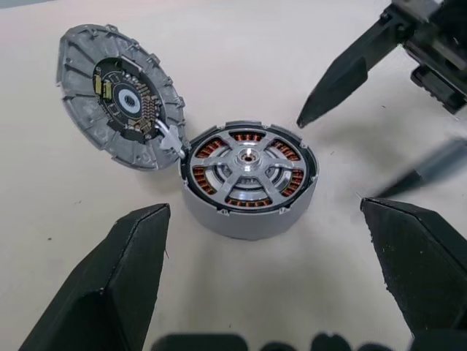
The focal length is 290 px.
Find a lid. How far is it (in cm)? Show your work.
Position in the image: (120, 98)
Endpoints: (76, 27), (164, 167)
Span in pixels = √((164 − 76)² + (167 − 27)²) = 165 px
True span ≈ 8.4 cm
Distance = focal length × true span / span in pixels = 290 × 8.4 / 165 = 14.8 cm
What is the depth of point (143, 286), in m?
0.08
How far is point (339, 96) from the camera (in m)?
0.16
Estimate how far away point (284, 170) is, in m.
0.18
